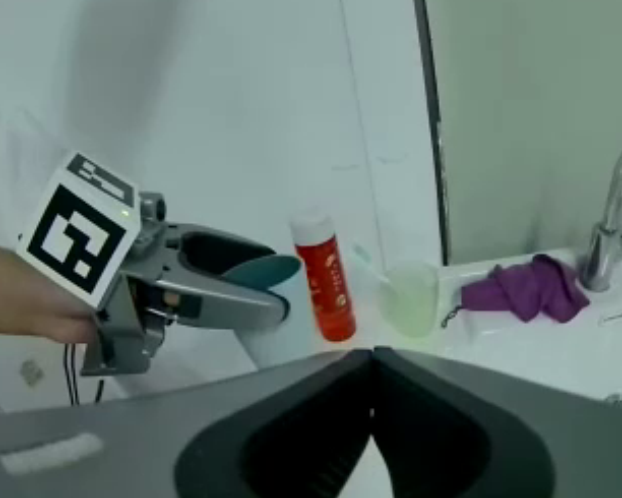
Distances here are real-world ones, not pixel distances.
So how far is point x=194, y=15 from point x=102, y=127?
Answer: About 29 cm.
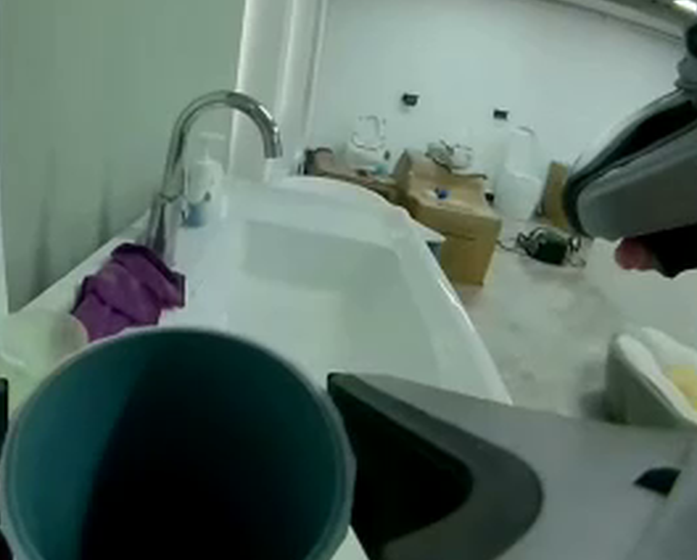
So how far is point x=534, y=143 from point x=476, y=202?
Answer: About 299 cm.
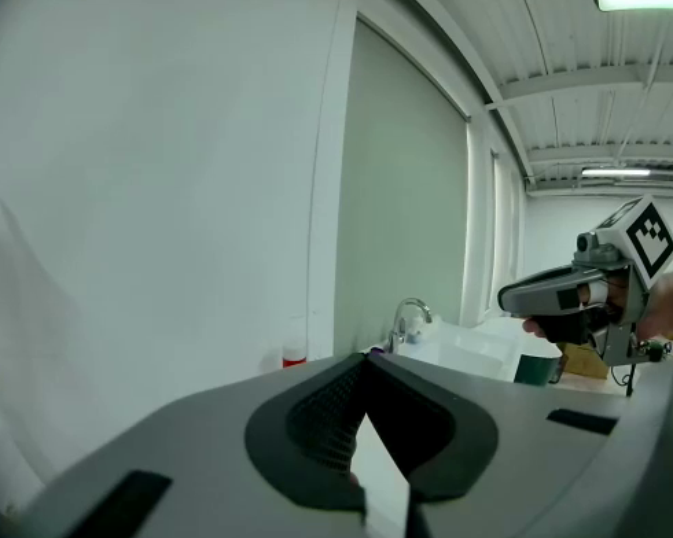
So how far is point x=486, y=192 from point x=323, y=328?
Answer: About 185 cm.
